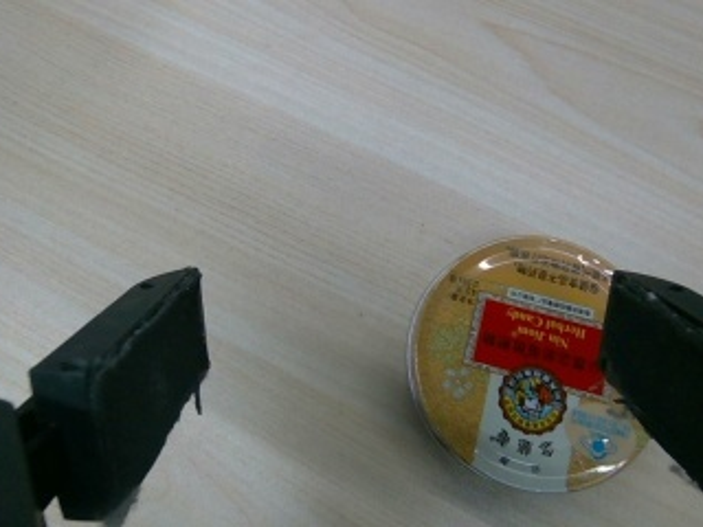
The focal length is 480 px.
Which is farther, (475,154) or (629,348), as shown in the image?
(475,154)

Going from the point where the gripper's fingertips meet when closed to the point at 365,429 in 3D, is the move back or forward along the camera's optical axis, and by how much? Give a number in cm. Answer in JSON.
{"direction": "forward", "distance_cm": 3.3}

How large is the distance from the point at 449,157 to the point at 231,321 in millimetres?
93

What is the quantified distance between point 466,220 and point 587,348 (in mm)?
57

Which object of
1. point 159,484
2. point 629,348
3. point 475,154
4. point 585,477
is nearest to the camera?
point 629,348

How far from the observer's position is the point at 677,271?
0.16 meters

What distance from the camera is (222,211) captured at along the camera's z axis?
16.4 centimetres

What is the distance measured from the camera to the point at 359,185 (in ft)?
0.54

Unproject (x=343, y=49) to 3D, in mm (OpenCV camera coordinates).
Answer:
(-3, -80, 179)

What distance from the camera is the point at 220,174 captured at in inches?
6.57

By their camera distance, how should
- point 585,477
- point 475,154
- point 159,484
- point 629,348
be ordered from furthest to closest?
point 475,154, point 159,484, point 585,477, point 629,348

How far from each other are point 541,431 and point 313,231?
0.299ft

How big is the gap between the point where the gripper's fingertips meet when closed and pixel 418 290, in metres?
0.04

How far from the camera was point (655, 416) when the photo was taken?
0.255 feet

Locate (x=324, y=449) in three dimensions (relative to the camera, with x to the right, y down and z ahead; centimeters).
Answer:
(-0.8, 5.6, 14.4)

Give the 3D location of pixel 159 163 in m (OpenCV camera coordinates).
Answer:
(-0.067, -0.035, 0.168)

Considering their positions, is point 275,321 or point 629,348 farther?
point 275,321

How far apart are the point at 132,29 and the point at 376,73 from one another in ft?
0.31

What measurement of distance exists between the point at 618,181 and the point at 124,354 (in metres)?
0.16

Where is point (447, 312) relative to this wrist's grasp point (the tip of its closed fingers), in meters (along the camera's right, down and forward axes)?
(0.014, 0.005, 0.015)

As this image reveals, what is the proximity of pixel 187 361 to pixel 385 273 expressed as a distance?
0.276 feet

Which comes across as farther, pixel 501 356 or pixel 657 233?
pixel 657 233

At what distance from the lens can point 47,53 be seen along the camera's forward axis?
0.18 m

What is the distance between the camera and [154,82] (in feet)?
0.58

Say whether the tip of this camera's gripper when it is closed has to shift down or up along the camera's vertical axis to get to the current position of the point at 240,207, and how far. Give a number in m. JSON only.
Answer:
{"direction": "up", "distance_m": 0.028}

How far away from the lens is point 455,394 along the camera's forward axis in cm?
12.2

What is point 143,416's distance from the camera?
0.07m
